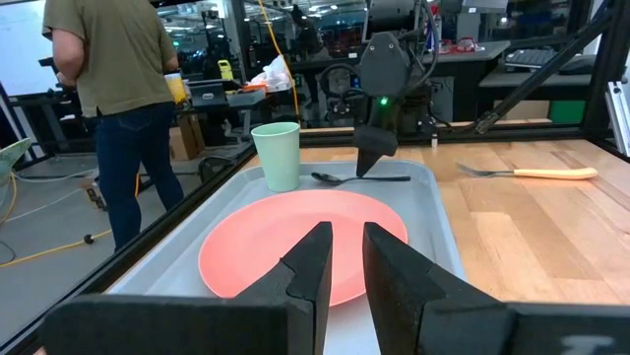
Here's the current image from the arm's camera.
Input: How far is the spot at (318,289) from me, looking through this camera?
Output: About 6.5 centimetres.
Input: If I'm looking through this camera, how far away is the spot at (374,82)?
Output: About 41.7 centimetres.
Input: Estimate how far from the lens the spot at (429,269) is.
Output: About 7.0 centimetres.
Input: Compute the depth of the spot at (358,187) in camera coordinates.
Output: About 54.9 centimetres.
Input: Could you estimate how far the spot at (137,147) is from the camera?
Output: About 144.3 centimetres.
Input: Of the spot at (105,241) and the spot at (364,104), is the latter farther from the camera? Reply YES or NO.
Output: NO.
